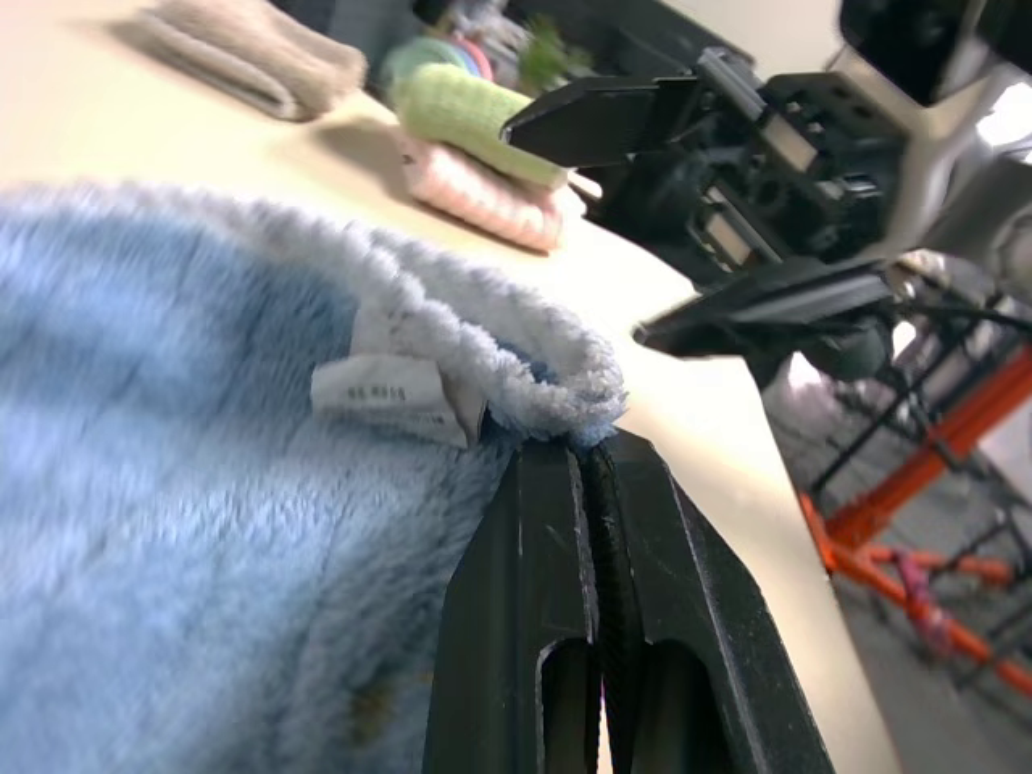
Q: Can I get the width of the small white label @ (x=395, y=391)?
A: 1.2 cm
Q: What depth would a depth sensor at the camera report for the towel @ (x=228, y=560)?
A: 9.2 cm
